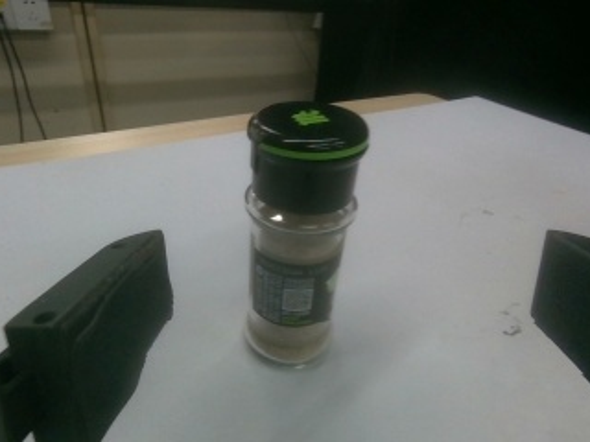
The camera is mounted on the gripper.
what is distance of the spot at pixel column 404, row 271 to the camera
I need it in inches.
9.7in

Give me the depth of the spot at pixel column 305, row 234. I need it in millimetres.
141mm

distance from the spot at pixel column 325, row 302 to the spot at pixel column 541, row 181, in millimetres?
317mm

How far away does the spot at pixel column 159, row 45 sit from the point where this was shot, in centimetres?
136.9cm

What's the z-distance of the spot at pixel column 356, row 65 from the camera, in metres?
1.476m

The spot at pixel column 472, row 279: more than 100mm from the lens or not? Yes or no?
yes

